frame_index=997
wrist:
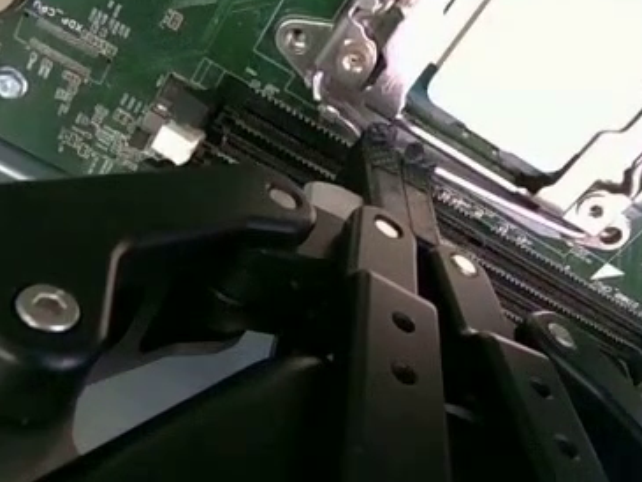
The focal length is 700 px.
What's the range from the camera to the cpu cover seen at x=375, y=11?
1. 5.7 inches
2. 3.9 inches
1
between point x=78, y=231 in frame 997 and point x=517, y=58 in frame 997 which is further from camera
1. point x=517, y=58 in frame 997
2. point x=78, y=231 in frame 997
1
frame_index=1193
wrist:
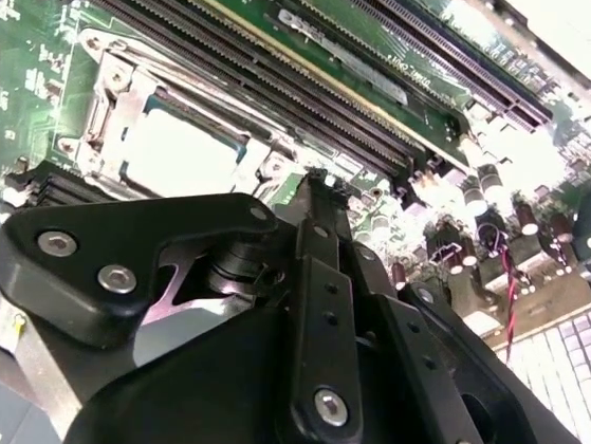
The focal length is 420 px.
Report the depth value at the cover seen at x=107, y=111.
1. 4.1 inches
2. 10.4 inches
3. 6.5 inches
3
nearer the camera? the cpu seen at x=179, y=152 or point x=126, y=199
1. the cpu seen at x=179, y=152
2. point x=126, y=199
1
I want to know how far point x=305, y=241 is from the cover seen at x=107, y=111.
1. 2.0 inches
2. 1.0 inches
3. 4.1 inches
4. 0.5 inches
3
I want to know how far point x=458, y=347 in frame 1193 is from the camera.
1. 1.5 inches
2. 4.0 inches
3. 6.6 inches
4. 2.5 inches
2
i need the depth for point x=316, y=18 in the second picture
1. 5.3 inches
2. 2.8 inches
1
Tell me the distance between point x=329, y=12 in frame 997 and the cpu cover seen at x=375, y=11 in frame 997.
0.5 inches
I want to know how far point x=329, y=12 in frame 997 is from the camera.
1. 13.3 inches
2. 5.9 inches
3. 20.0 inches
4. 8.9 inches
2
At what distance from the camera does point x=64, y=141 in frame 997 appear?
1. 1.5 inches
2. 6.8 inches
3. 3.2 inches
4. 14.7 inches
2
